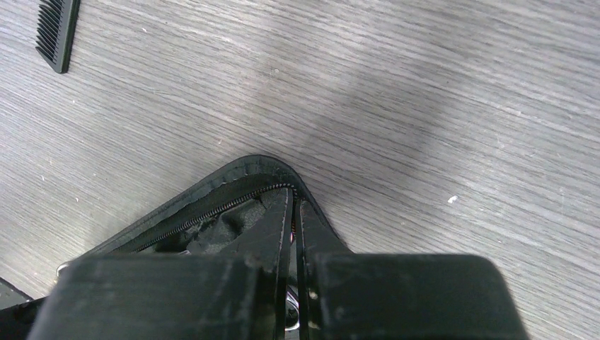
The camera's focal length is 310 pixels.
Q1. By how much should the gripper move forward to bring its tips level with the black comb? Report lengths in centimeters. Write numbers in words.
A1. nine centimetres

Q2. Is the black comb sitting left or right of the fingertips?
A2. left

